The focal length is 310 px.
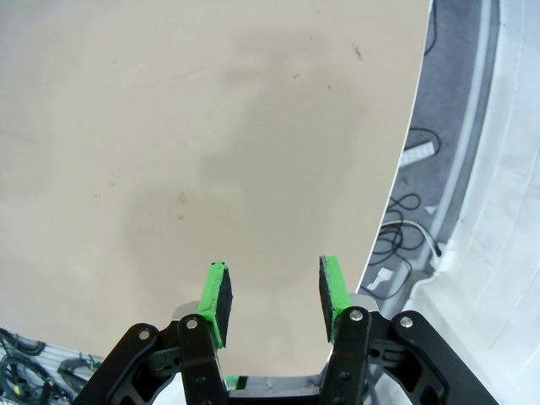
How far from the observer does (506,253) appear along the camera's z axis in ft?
3.180

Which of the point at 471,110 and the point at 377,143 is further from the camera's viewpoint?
the point at 471,110

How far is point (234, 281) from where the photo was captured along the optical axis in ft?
1.156

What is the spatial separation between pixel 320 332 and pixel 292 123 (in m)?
0.293

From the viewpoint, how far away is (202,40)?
0.245m

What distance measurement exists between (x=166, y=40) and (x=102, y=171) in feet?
0.479

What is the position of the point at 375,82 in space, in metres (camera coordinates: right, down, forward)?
(0.106, -0.127, 0.278)

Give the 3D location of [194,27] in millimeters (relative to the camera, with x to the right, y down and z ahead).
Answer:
(-69, -165, 239)

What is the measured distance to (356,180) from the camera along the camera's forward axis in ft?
1.048

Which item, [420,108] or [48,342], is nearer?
[48,342]

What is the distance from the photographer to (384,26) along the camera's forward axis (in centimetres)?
25.4

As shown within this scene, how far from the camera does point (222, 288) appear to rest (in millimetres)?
126

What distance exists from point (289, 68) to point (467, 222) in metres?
1.351

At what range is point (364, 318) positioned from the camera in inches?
3.86

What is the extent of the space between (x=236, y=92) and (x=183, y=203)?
0.124 metres

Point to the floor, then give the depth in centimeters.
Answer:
[407, 232], 138.4 centimeters

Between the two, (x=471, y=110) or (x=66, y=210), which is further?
(x=471, y=110)

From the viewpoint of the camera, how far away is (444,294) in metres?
1.305
